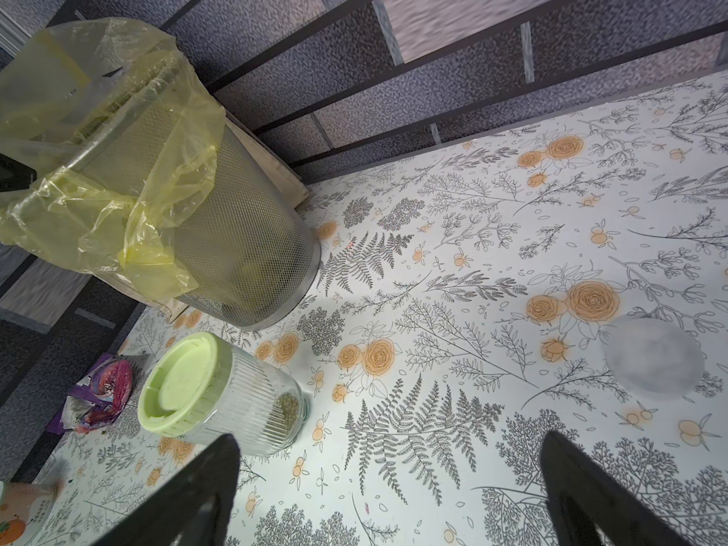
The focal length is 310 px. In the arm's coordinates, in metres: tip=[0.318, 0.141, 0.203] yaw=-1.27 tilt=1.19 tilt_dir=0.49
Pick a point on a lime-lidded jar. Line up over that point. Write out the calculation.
Lime-lidded jar: at (223, 396)
Where the gripper would land: (499, 504)
Offset right in the image ≈ -0.182 m
Offset up in the image ≈ 0.064 m
Image right, in the arm's axes = (cos(yaw), sin(yaw)) = (cos(-1.27), sin(-1.27)) = (0.296, -0.955)
Image up, in the arm's axes = (-sin(yaw), cos(yaw)) = (0.955, 0.296)
Move = offset right * image right + offset up * image up = -0.182 * (0.296, -0.955) + 0.064 * (0.955, 0.296) = (0.007, 0.193) m
Goal = tip + move = (0.318, 0.141) + (0.007, 0.193) = (0.325, 0.334) m
Length of the move = sqrt(0.007^2 + 0.193^2) = 0.193 m
Lined up before the move (within 0.02 m)? 0.193 >= 0.02, so no
